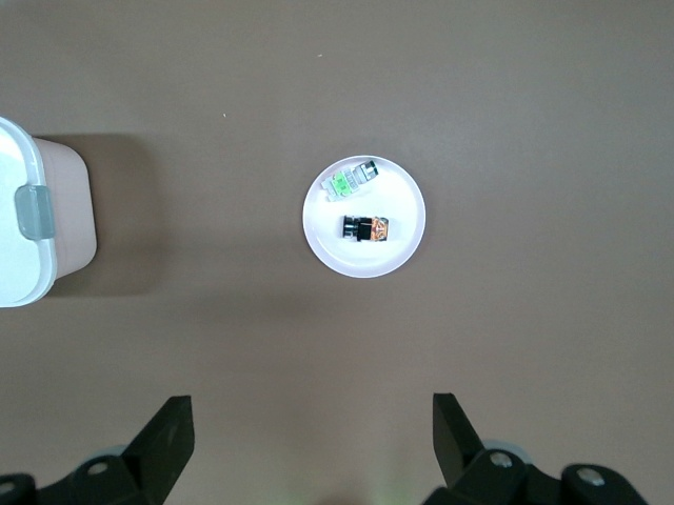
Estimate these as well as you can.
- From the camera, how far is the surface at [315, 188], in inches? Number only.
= 24.2
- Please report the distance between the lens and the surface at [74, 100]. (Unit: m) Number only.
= 0.619
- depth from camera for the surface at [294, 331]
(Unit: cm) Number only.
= 66.6
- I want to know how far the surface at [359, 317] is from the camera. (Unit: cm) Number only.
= 65.8
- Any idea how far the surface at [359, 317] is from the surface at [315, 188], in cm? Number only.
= 21.6
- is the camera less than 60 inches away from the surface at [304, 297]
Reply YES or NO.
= YES
